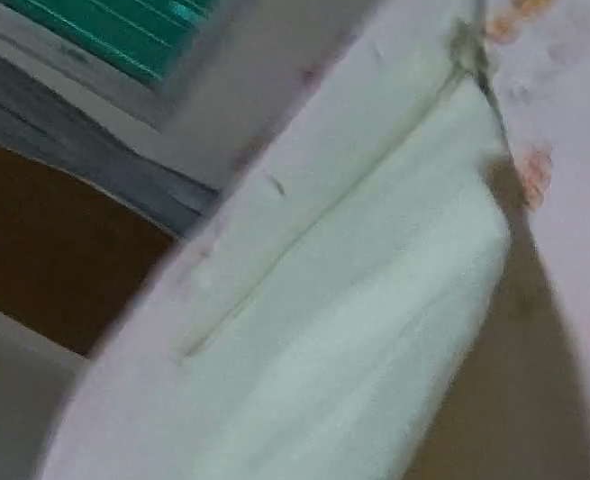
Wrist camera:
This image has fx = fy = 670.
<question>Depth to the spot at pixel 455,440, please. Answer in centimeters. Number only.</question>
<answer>23.1</answer>
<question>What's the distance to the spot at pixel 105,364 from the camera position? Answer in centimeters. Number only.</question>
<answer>105.9</answer>
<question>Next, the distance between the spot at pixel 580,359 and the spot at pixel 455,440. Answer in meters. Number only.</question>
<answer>0.056</answer>
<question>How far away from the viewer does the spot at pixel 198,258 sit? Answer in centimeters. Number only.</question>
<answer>85.8</answer>
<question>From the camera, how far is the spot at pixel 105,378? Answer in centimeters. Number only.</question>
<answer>99.5</answer>
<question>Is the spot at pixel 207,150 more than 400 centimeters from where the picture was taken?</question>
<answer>No.</answer>
